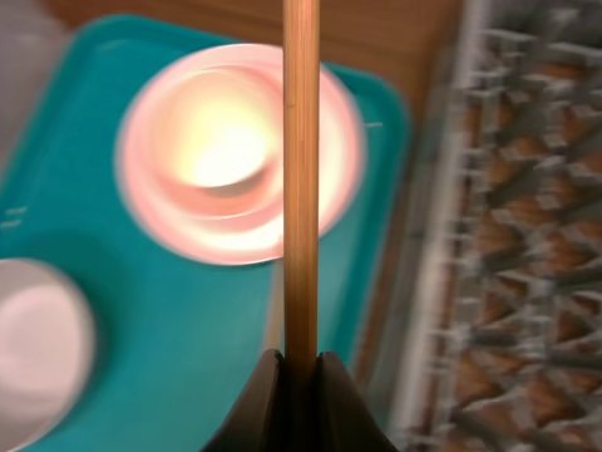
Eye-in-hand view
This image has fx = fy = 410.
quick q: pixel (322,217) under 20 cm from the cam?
No
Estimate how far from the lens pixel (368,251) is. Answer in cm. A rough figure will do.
31 cm
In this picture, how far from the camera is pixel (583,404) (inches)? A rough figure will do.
11 in
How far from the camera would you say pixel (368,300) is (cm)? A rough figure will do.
30 cm
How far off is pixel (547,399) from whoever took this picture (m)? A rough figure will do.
0.28 m
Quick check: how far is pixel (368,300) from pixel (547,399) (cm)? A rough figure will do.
14 cm
